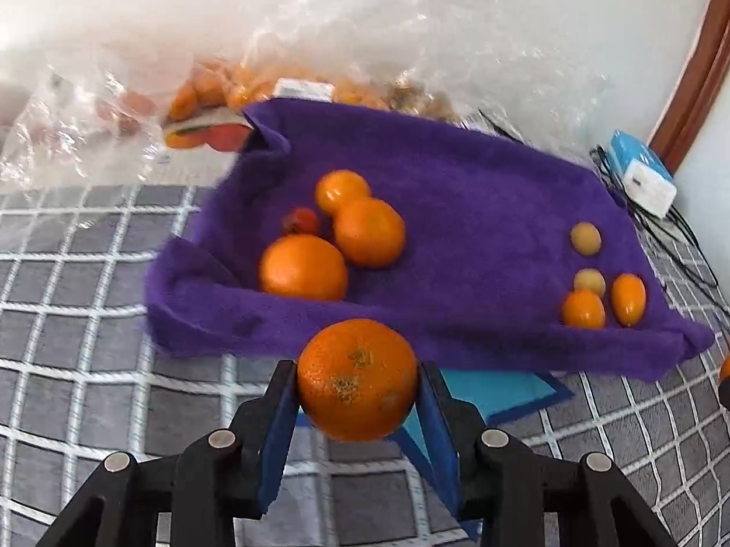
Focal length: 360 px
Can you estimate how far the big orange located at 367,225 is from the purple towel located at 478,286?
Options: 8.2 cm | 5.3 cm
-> 8.2 cm
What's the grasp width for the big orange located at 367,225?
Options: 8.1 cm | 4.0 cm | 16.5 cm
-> 4.0 cm
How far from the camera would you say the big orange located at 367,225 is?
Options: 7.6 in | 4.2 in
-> 7.6 in
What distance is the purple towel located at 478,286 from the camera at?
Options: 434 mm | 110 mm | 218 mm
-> 218 mm
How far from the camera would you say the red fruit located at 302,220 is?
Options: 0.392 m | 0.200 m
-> 0.200 m
